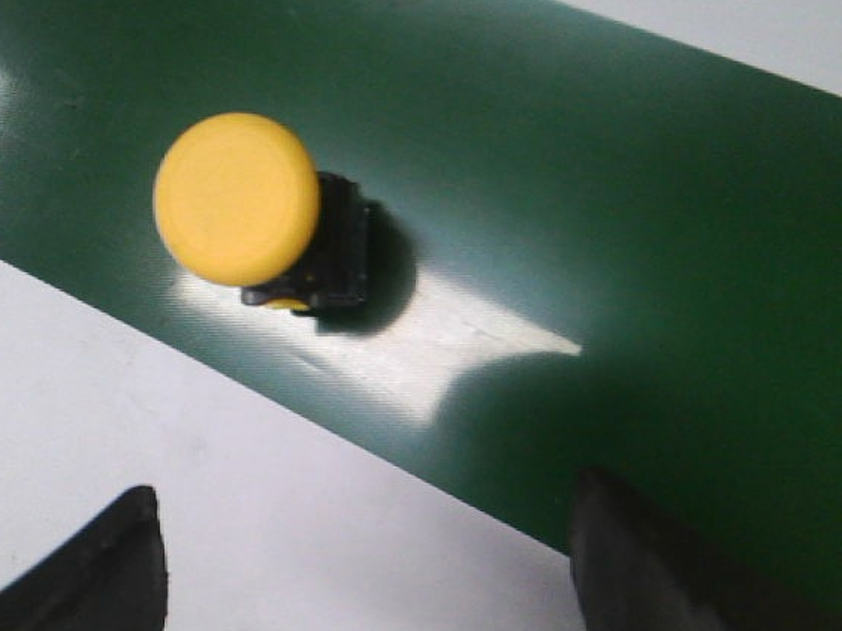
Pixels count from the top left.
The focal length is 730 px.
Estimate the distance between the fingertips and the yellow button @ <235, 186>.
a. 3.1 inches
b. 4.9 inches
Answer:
a. 3.1 inches
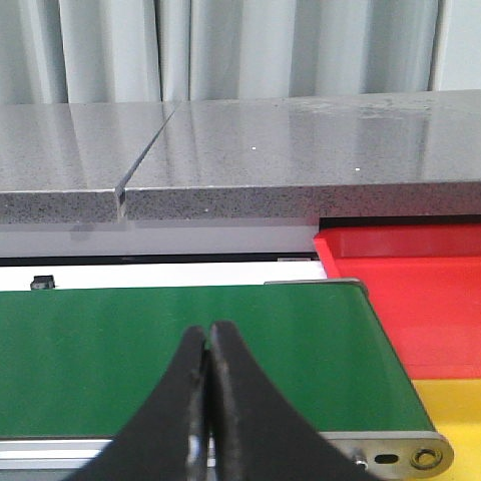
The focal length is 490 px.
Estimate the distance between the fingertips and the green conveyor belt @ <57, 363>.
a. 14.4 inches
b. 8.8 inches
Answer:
b. 8.8 inches
